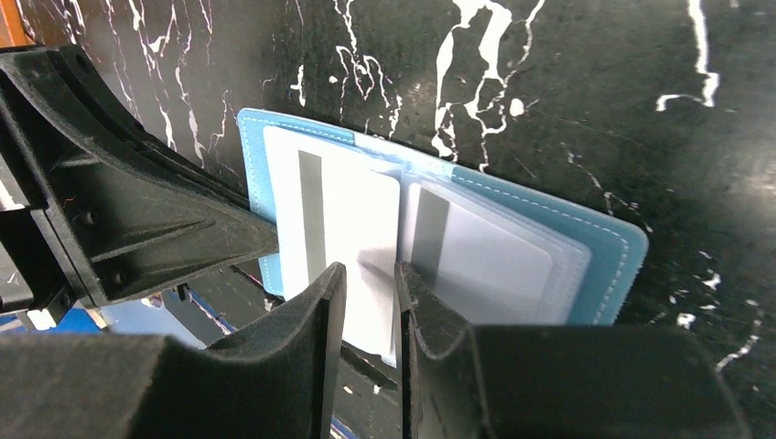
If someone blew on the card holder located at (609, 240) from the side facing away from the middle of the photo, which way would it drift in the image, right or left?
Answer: Left.
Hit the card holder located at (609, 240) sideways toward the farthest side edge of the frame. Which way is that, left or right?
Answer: Left.
